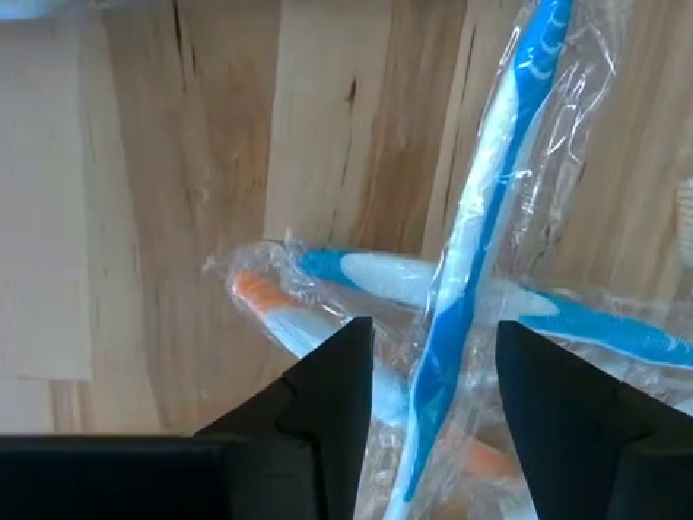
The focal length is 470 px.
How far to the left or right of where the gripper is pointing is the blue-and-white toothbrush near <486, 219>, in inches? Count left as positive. -0.5
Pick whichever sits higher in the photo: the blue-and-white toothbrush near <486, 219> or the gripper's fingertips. the blue-and-white toothbrush near <486, 219>
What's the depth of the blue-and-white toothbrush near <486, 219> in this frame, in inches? 4.5
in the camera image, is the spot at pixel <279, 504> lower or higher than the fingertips lower
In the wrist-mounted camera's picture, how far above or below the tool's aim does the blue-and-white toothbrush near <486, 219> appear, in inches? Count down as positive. -1.1
